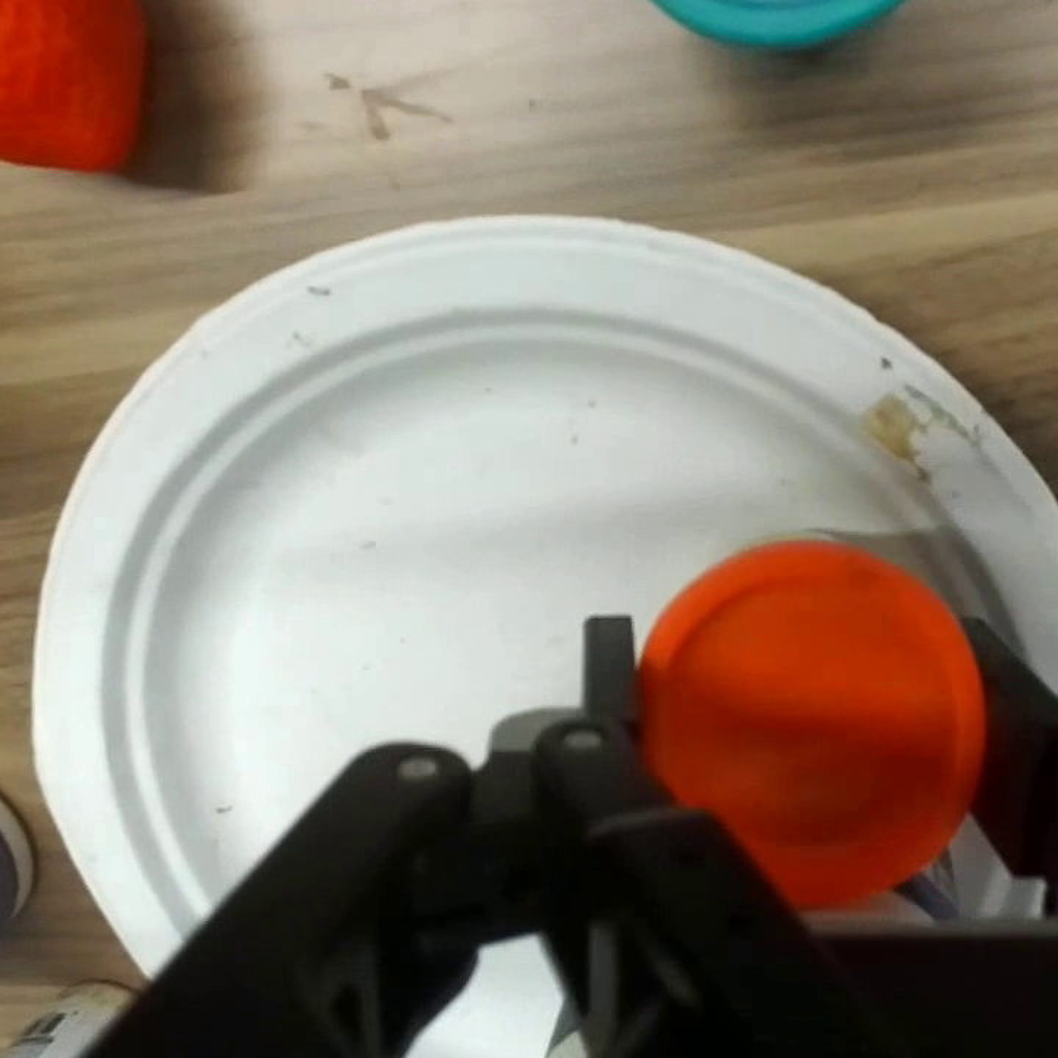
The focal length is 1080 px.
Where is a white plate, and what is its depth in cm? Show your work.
Location: (506, 409)
Opposite edges: (35, 664), (984, 412)
Size in pixels = sqrt((984 - 35)^2 + (664 - 412)^2) = 982 px
Physical size: about 19.2 cm
Distance = focal length * physical size / size in pixels = 1080 * 19.2 / 982 = 21.1 cm
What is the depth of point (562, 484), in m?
0.21
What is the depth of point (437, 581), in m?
0.22
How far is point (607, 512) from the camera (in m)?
0.21
